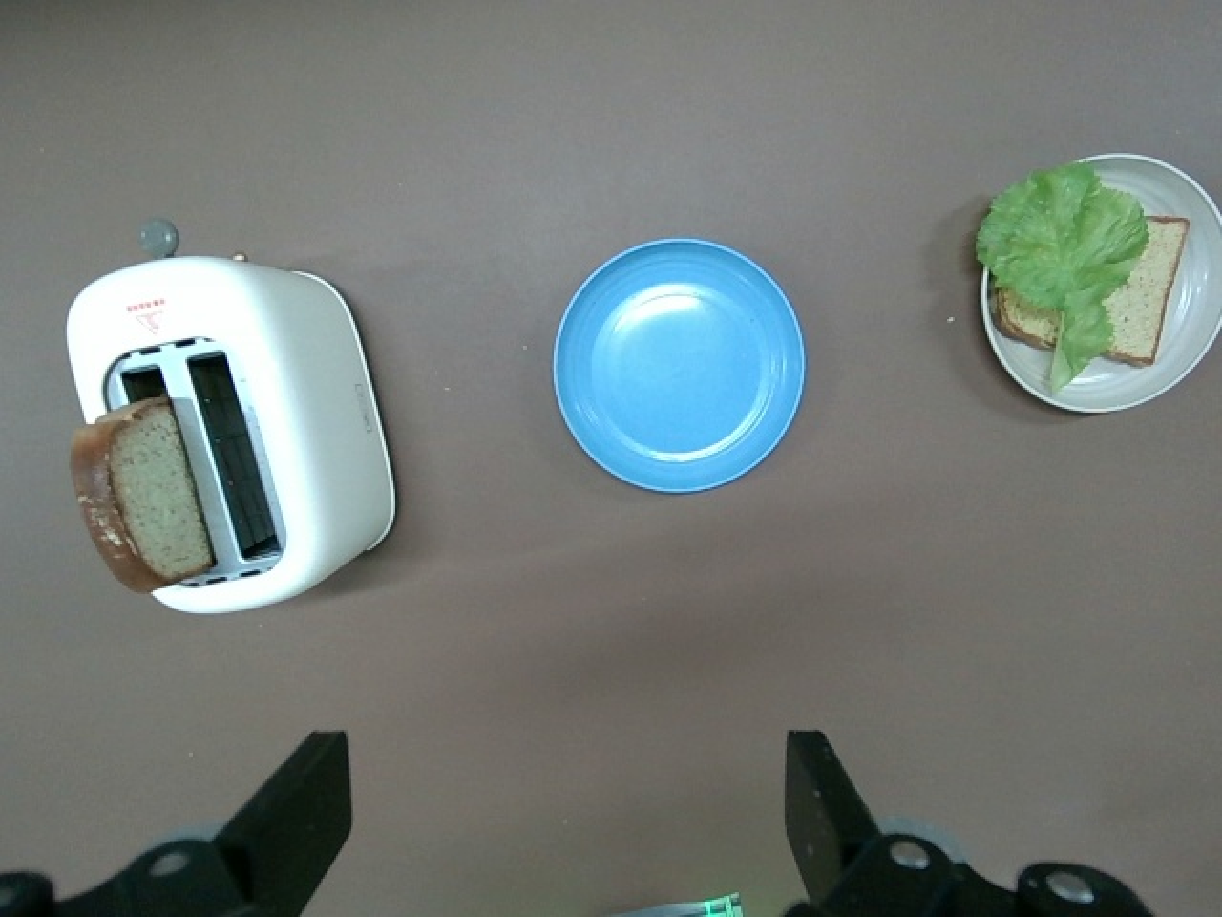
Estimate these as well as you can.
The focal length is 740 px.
[request] How is the slice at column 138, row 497 positioned relative to the camera? Give its x, y, z in m, where the axes are x forward, y right, z up.
[reply] 0.408, -0.266, -0.017
[request] Report the vector from the camera to the toaster as three numbers in m, with axes x forward, y right, z up.
[reply] 0.447, -0.221, 0.074
